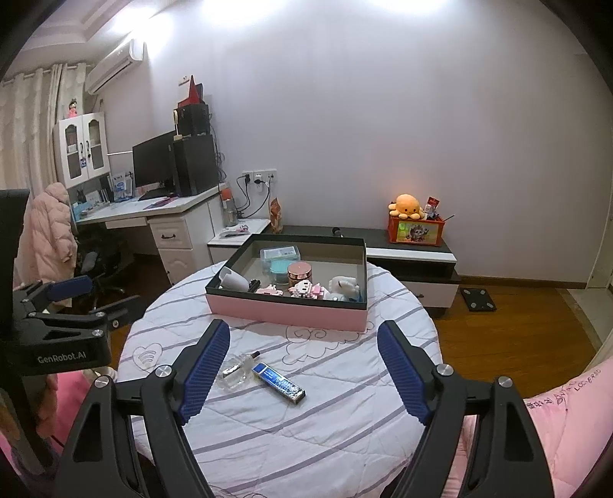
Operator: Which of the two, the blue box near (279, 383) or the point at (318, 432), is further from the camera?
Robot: The blue box near (279, 383)
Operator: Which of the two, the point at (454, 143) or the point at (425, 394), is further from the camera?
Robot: The point at (454, 143)
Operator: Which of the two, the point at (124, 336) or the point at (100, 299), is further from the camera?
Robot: The point at (100, 299)
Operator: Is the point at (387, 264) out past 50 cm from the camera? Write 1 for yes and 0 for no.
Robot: 1
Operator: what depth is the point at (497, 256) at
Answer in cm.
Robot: ~137.1 cm
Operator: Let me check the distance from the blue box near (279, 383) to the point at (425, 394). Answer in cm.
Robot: ~24.7 cm
